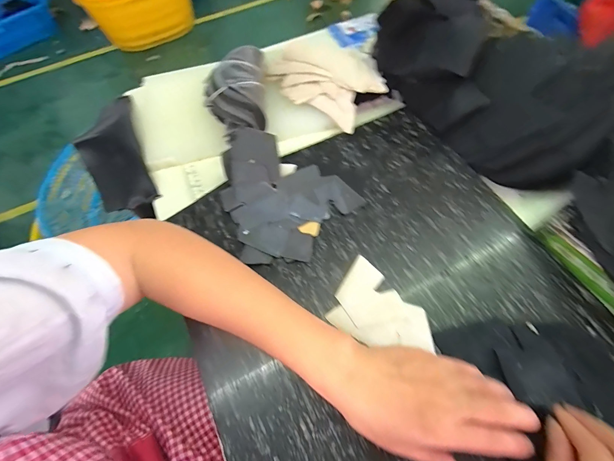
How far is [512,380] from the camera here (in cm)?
26.6

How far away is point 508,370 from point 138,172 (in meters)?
0.501

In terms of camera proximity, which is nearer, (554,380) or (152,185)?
(554,380)

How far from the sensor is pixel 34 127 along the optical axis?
159.0cm

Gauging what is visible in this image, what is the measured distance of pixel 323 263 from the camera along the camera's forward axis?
0.343 m

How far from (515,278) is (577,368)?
9.2 cm

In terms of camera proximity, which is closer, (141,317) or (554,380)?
(554,380)

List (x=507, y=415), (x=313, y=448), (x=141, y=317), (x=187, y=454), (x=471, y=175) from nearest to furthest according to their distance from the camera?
(x=507, y=415) < (x=313, y=448) < (x=187, y=454) < (x=471, y=175) < (x=141, y=317)

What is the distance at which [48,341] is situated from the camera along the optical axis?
18.7 centimetres

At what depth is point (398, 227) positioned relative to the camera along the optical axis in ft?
1.177

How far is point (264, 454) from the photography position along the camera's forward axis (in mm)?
262

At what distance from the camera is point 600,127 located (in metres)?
0.308

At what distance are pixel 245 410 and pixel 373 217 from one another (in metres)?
0.247

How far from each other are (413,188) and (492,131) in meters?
0.116

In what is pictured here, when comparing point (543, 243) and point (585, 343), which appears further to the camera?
point (543, 243)

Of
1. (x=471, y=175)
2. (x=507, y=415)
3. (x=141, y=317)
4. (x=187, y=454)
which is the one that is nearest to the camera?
(x=507, y=415)

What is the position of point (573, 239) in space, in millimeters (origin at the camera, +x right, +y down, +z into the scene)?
(285, 9, 315)

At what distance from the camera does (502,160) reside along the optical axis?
367mm

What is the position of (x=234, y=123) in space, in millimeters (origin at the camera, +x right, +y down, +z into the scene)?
(-101, -148, 411)

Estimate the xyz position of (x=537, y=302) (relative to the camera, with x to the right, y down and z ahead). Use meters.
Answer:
(0.241, 0.075, 0.309)

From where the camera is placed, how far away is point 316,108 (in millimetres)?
452

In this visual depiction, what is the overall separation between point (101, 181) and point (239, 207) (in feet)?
0.648

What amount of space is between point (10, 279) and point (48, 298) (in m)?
0.022
